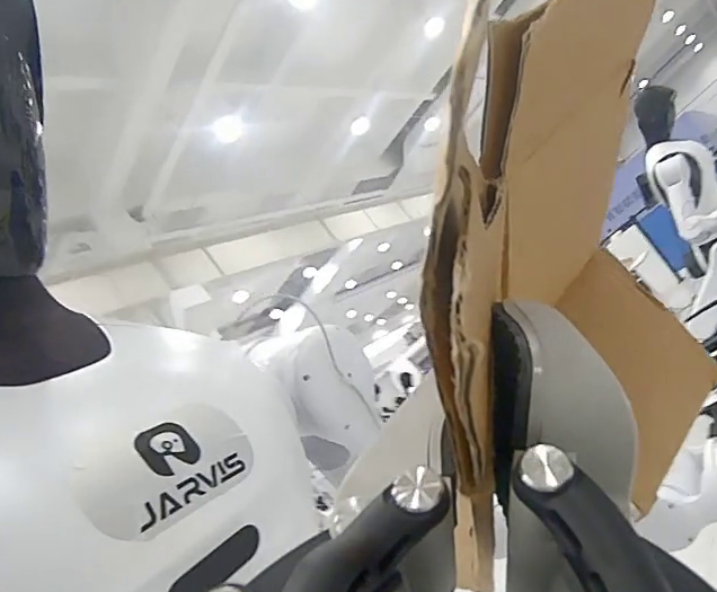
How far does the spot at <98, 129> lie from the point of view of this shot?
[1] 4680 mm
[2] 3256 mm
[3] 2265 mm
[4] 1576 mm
1
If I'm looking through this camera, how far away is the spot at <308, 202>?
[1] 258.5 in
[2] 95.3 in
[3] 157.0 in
1
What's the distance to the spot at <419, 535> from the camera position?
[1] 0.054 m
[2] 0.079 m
2
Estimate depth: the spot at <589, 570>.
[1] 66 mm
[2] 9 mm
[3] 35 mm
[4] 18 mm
1
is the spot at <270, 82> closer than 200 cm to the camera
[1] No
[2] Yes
1
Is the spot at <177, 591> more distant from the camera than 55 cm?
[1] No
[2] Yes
1
